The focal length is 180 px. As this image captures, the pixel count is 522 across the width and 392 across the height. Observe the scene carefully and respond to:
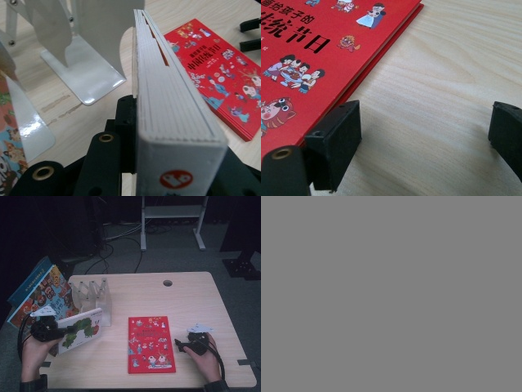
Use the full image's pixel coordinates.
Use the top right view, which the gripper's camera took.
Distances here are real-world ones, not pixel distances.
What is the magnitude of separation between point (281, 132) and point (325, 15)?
0.313 feet

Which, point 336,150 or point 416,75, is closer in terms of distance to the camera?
point 336,150

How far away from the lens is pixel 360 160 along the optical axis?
9.8 cm

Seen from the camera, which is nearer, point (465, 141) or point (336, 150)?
point (336, 150)

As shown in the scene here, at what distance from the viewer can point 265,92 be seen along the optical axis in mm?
112

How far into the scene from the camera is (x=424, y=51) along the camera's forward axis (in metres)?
0.135

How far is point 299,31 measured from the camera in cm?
13.7

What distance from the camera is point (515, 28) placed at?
14.1 centimetres

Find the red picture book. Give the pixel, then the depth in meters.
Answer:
[296,52], 0.127 meters

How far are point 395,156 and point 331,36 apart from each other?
9.6 centimetres

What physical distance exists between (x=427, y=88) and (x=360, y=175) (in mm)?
66

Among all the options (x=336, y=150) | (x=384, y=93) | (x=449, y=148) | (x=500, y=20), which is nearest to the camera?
(x=336, y=150)

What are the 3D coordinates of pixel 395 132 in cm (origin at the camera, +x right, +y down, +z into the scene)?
(0.3, 2.0, 10.5)

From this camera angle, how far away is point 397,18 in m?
0.139

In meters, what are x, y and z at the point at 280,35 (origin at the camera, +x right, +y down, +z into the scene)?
(-0.081, -0.046, 0.136)

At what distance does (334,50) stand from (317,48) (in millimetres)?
12

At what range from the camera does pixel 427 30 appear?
0.146 metres

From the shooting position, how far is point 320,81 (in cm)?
11.4
